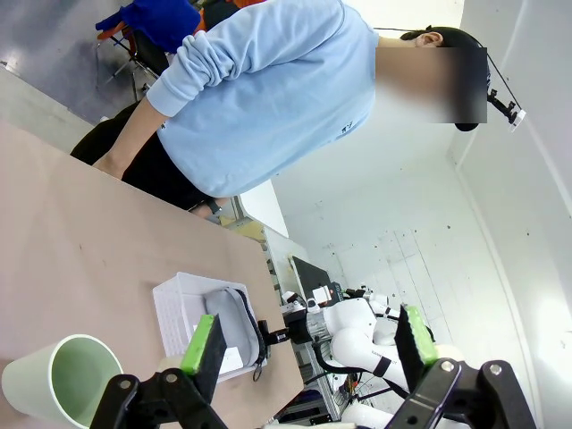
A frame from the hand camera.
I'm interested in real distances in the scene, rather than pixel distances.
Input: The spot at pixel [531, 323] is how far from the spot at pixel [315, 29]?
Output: 311.5 centimeters
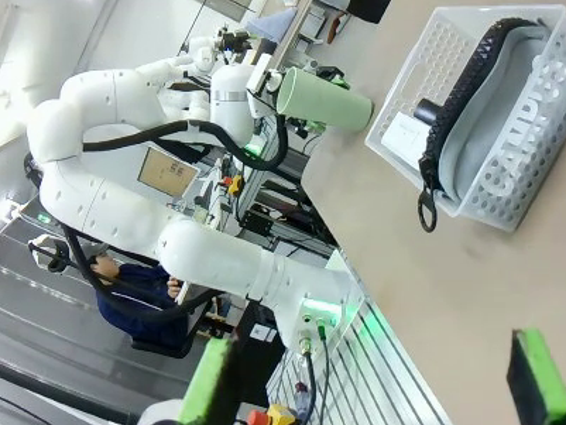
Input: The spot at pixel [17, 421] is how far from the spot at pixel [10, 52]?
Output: 256.8 centimeters
